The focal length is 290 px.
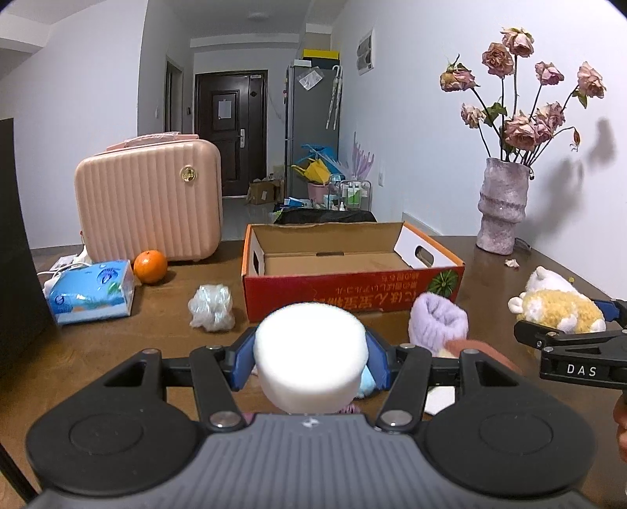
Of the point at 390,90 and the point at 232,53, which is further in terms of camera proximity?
the point at 232,53

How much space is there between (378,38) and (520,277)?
2.004 m

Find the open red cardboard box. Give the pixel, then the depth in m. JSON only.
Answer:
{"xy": [353, 298], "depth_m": 0.392}

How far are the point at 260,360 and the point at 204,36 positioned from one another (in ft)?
16.210

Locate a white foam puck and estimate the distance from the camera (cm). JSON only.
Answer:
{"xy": [312, 354], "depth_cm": 11.9}

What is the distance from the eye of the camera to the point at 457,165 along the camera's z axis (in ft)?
3.662

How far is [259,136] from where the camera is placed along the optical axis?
4380mm

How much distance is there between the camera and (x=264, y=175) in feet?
15.350

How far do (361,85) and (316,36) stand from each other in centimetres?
159.9

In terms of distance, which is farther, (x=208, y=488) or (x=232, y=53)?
(x=232, y=53)

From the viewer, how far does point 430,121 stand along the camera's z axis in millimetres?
1261

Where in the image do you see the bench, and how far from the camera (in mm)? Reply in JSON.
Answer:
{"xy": [118, 352], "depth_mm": 300}

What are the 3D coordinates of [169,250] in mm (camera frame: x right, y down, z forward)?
(-276, -23, 519)

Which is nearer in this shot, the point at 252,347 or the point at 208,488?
the point at 208,488

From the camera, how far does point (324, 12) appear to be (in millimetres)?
2437

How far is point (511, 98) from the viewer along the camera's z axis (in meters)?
0.696

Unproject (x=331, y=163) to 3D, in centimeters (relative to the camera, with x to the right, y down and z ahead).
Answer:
(16.8, -84.6, 242.5)

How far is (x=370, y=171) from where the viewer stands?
2125 mm

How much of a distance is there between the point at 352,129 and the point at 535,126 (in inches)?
88.14

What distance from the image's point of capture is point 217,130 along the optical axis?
4.199m
